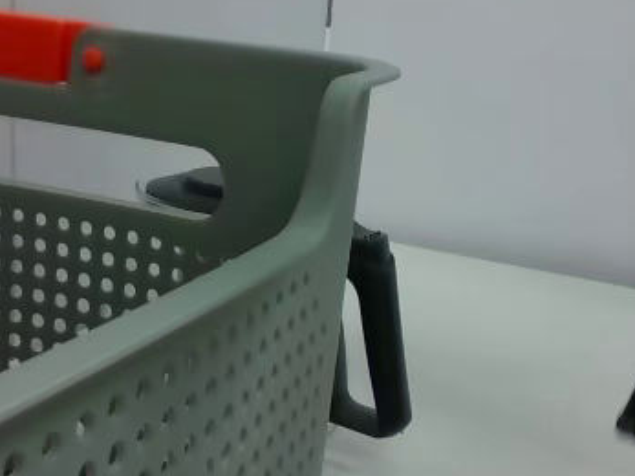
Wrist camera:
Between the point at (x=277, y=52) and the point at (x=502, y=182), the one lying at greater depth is the point at (x=502, y=182).
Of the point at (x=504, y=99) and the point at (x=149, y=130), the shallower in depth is the point at (x=149, y=130).
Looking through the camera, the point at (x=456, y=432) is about 0.558 m away.
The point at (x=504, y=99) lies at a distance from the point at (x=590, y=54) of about 0.070 m.
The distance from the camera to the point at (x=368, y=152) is 0.921 m.
